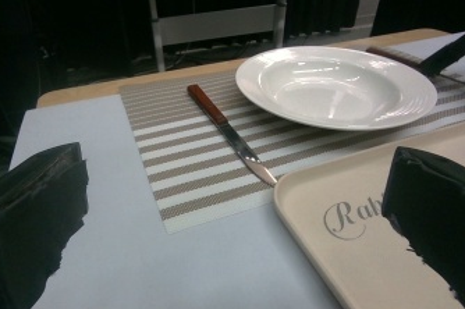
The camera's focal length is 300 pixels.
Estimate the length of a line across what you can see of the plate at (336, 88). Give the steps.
Real size ~ 20.6 cm
Edge pixels: (236, 80), (436, 96)
Size in the image = sqrt((436 - 236)**2 + (96 - 80)**2) = 201 px
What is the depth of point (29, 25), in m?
1.177
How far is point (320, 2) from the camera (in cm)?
231.2
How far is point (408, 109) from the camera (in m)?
0.298
